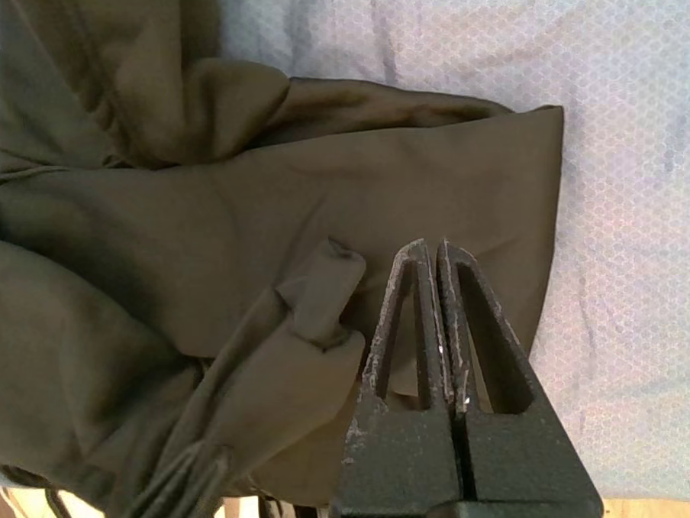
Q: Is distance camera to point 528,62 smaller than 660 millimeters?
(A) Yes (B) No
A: (A) Yes
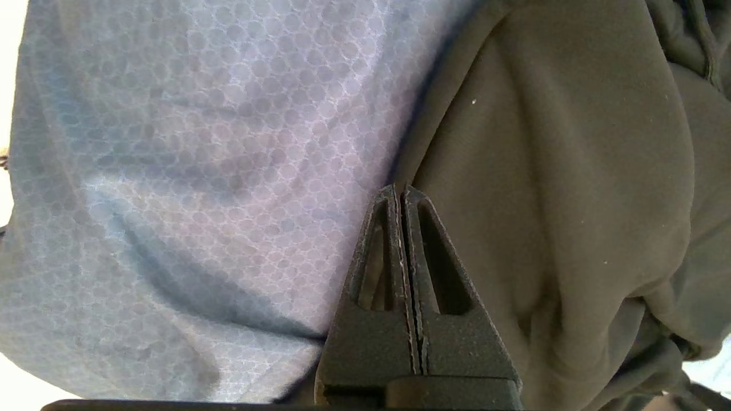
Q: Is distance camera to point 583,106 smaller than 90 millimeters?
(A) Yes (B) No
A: (B) No
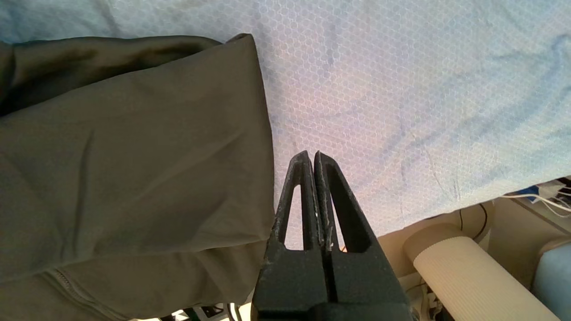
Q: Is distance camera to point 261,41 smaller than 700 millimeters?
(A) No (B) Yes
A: (B) Yes
